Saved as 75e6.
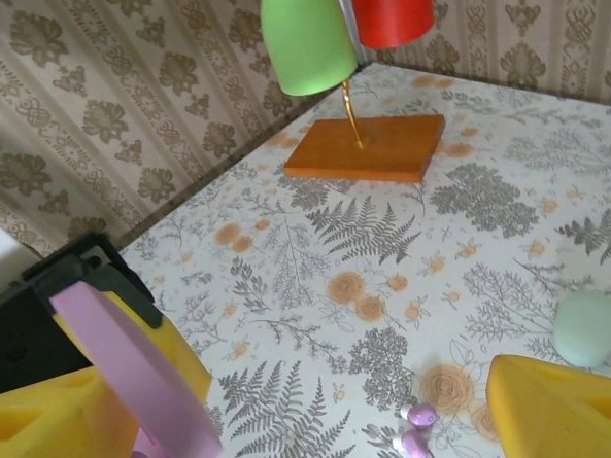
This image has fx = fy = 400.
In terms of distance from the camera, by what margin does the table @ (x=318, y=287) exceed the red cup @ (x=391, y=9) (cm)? 6.4cm.
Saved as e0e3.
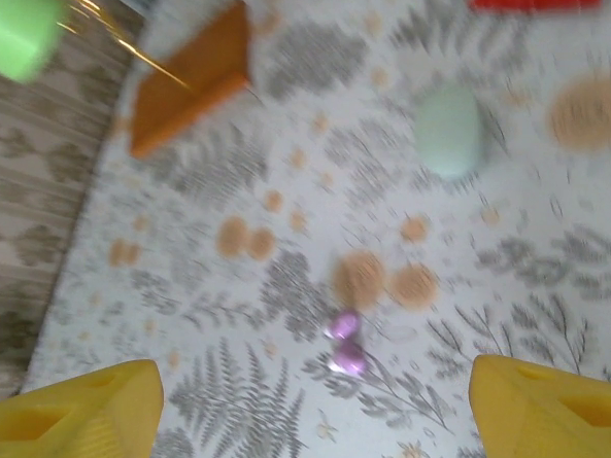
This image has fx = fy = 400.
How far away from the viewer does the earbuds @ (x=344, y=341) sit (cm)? 27.4cm.
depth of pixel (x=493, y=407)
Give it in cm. 8.4cm.
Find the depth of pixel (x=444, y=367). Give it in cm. 23.4cm.
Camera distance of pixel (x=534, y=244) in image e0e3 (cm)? 22.1cm.
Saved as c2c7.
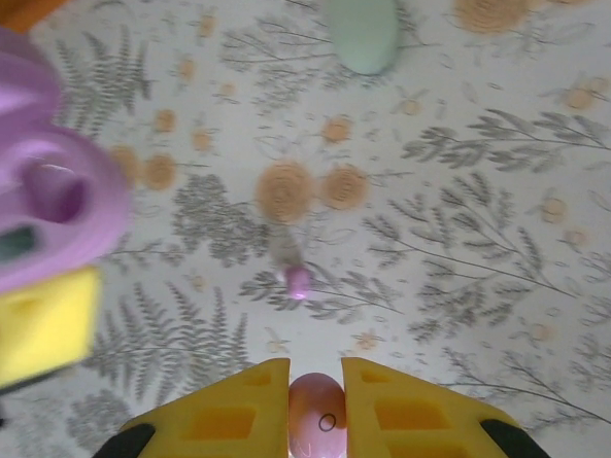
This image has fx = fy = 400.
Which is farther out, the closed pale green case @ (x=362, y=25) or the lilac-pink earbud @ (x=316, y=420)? The closed pale green case.
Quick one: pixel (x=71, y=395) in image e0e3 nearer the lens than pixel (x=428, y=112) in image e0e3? Yes.
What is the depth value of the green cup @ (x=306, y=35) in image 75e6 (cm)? 35.5cm.
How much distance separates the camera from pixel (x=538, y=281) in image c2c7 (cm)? 21.9cm.
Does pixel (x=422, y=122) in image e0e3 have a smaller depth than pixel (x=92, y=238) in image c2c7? No.
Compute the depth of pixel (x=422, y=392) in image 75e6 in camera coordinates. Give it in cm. 33.4cm.
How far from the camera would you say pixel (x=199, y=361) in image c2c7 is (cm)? 29.3cm.
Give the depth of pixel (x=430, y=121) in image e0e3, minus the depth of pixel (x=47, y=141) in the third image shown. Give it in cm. 14.6cm.
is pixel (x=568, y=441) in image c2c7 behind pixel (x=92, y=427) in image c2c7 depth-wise No.
